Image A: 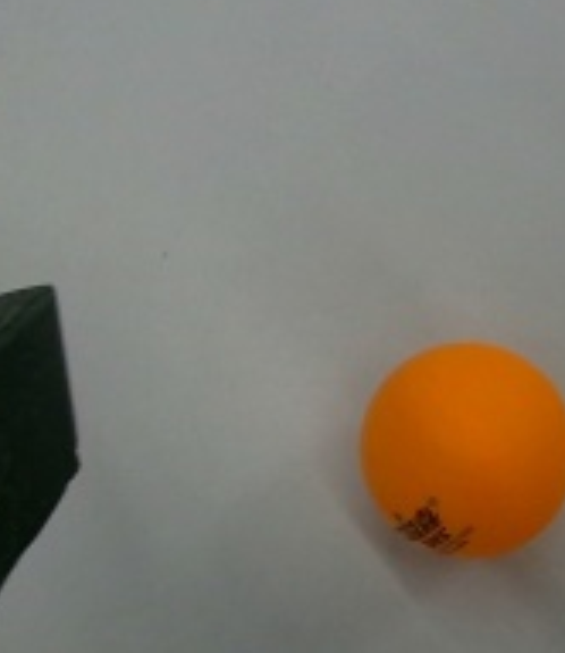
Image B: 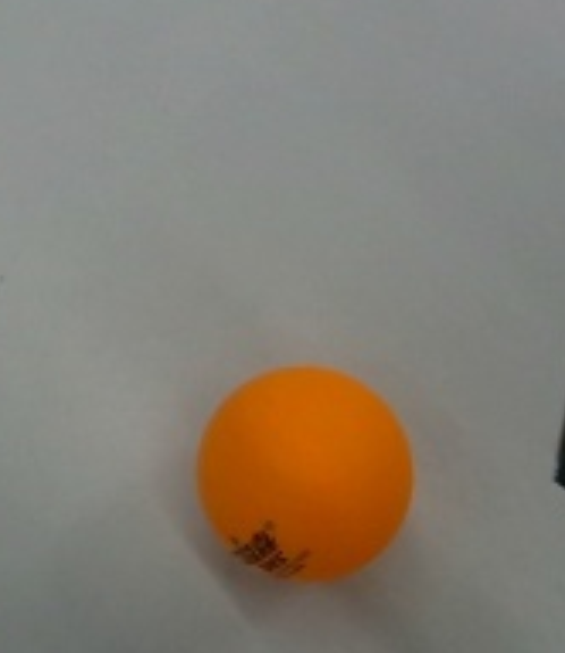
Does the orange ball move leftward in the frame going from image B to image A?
No.
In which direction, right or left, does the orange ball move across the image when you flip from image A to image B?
Left.
